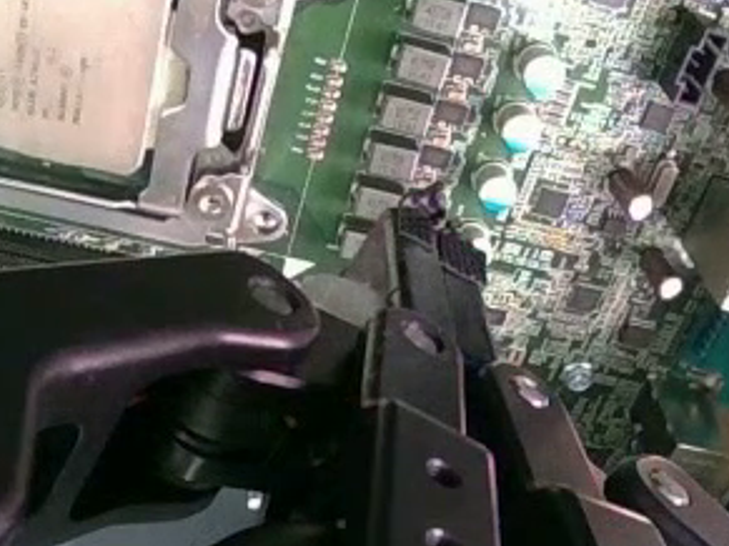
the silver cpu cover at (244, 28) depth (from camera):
191 mm
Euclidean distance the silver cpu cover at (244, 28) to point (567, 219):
81 mm
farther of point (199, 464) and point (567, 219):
Point (567, 219)
